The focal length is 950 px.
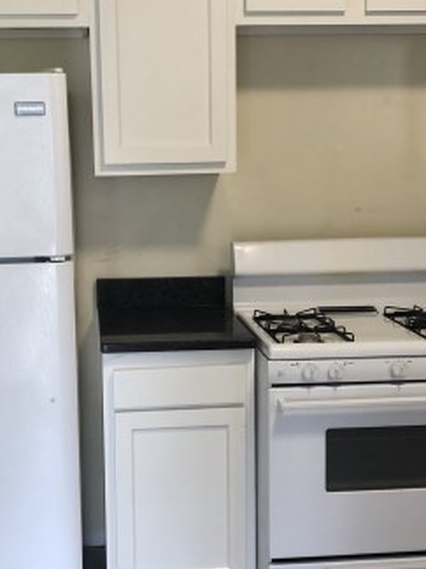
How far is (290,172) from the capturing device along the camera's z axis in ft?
10.7

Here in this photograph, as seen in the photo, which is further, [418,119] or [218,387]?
[418,119]

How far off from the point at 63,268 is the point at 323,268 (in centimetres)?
101

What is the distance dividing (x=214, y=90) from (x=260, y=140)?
414 mm

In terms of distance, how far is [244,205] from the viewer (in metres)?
3.26

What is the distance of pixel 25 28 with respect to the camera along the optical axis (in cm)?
286

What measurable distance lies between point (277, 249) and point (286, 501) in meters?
0.87

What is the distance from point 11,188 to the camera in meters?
2.45

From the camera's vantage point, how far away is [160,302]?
3.19 metres

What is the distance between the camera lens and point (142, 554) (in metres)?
2.77

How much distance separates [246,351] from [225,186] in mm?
721

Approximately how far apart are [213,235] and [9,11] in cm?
99

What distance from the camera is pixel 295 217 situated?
10.8 ft

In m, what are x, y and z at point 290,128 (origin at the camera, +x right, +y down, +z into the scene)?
(0.26, -0.53, 3.24)

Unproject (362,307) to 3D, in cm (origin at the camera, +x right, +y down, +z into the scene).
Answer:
(50, 8, 323)

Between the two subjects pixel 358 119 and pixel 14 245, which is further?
pixel 358 119

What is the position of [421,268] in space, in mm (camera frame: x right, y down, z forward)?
(697, -52, 3234)

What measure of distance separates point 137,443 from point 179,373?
0.24 meters

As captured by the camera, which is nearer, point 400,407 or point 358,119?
point 400,407

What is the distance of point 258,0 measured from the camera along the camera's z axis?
285 cm

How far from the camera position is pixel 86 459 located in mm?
3285
